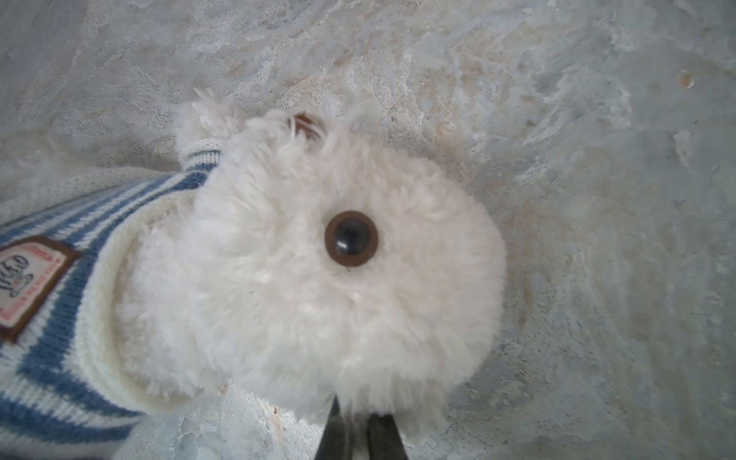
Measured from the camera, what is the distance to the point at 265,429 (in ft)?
0.535

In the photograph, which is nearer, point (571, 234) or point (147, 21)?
point (571, 234)

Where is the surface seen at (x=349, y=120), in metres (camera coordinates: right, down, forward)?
(-0.004, -0.089, 0.194)

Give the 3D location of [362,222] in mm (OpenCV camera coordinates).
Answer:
(2, -7, 74)

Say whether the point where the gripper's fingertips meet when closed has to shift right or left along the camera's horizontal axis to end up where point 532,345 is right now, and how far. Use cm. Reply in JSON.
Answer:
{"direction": "right", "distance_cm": 10.0}

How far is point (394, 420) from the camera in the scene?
0.261 feet

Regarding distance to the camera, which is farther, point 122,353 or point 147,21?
point 147,21

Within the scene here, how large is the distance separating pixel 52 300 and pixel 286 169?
0.099 metres

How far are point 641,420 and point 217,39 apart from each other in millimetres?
389

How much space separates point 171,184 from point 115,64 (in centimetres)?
26.8

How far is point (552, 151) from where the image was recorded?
16.1 centimetres

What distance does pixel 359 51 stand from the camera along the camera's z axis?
20.4cm

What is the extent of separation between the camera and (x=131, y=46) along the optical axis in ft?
0.851

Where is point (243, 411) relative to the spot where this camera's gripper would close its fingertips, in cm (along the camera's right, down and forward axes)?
(-7.1, 4.9, 7.4)

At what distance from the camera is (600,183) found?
152 millimetres

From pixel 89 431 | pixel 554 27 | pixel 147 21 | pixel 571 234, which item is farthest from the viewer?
pixel 147 21

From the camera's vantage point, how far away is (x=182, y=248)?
0.085 metres

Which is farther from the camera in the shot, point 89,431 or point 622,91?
point 622,91

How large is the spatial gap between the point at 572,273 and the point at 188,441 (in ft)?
0.848

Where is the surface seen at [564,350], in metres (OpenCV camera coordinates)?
(0.114, 0.052, 0.140)

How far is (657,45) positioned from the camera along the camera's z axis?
0.161m

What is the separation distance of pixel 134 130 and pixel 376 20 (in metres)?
0.231

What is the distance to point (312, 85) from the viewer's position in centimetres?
20.7

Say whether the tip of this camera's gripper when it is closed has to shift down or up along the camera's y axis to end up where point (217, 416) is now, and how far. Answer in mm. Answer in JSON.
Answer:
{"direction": "down", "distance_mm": 54}

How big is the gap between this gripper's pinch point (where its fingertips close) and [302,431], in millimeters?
90

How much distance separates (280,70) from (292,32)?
3.5 centimetres

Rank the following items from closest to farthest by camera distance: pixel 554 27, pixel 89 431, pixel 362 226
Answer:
pixel 362 226
pixel 89 431
pixel 554 27
